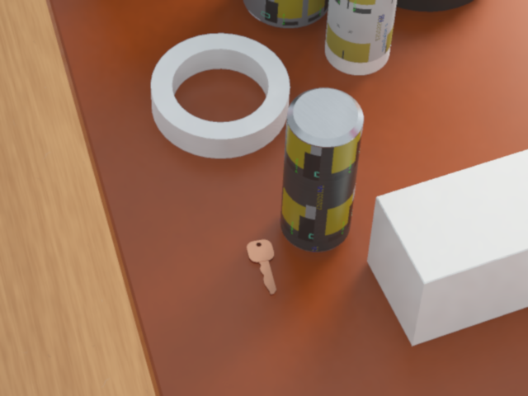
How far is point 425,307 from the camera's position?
1.164 meters

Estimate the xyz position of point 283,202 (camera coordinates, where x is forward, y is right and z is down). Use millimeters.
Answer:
(1226, 14, 3)

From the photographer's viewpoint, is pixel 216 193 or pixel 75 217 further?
pixel 75 217

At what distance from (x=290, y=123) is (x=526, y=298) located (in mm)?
221

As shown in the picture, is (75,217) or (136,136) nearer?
(136,136)

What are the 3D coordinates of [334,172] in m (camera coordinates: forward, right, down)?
(1.168, 0.049, -0.018)

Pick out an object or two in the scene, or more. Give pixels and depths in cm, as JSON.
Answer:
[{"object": "can", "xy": [320, 168], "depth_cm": 116.3}]

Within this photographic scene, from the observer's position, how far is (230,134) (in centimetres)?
128.3

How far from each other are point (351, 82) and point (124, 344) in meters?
0.999

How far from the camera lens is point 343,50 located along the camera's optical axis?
1.337 meters

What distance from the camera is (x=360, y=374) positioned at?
1.187 m

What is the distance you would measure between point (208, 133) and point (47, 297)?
107.6 centimetres

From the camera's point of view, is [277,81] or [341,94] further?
[277,81]

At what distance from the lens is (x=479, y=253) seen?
3.784 ft

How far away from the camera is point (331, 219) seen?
1.213 m

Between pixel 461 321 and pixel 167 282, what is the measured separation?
8.52 inches

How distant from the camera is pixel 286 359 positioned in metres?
1.193

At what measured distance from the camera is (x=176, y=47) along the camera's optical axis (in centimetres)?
133.5
